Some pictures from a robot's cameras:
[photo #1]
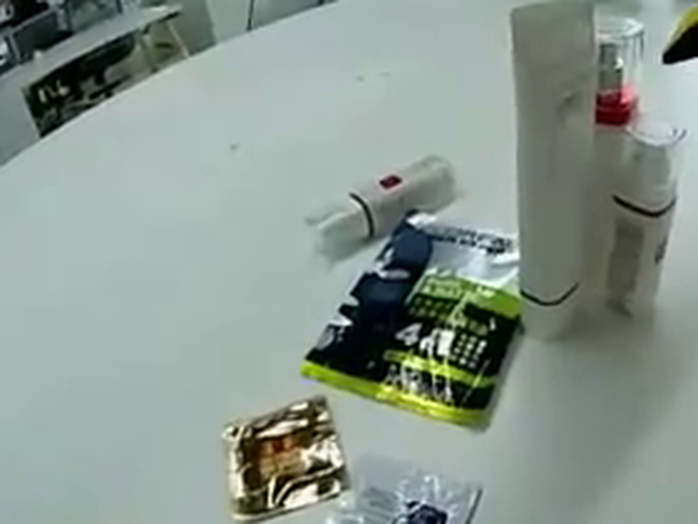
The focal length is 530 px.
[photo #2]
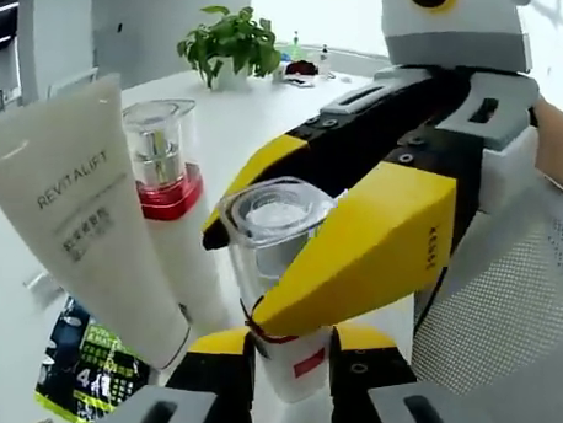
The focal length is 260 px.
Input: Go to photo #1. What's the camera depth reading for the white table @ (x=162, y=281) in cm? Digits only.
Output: 41.6
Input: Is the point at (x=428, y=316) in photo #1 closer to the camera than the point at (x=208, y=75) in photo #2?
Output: Yes
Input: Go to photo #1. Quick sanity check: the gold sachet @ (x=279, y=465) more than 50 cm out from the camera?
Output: No
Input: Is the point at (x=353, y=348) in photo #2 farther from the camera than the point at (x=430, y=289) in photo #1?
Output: No
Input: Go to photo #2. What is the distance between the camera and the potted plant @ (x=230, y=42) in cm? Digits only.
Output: 71.4
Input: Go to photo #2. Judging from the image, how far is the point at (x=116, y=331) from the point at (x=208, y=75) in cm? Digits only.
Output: 92.5
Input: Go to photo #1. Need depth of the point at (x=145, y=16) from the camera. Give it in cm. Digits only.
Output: 231.1
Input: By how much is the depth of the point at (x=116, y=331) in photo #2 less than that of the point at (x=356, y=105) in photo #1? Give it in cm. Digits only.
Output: 51.0
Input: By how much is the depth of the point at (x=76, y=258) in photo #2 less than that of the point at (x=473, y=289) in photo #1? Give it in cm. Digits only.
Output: 25.5
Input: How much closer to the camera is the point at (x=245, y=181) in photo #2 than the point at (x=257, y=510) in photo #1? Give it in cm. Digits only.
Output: 15.8
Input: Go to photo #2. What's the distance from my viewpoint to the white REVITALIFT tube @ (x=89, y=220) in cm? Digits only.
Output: 7.2
